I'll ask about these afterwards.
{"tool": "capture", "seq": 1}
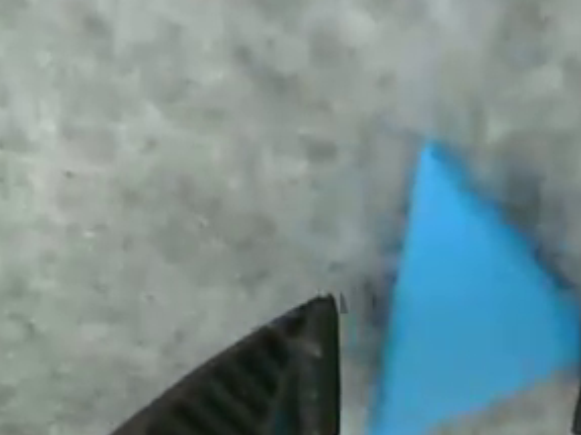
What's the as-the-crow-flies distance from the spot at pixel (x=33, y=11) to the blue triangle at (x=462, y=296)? About 69 millimeters.
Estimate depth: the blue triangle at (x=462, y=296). About 126 millimeters.
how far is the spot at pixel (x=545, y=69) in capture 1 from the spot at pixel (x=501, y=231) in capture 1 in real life About 23 millimeters.
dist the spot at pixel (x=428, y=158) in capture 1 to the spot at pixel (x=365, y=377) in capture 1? About 42 millimeters.
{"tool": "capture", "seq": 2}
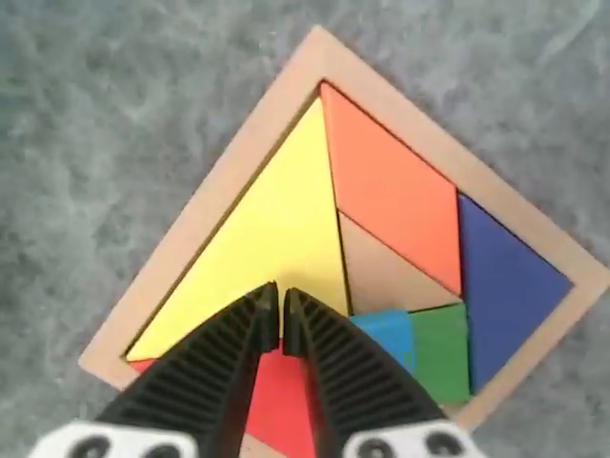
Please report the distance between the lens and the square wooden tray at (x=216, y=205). About 134 millimeters.
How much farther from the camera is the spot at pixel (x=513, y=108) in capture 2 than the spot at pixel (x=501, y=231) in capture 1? 22 millimeters.
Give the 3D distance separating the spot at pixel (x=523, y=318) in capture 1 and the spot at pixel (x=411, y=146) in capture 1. About 29 millimeters.
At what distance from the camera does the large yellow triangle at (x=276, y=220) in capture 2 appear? About 135 millimeters.
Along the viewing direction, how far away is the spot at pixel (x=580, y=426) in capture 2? About 175 millimeters.
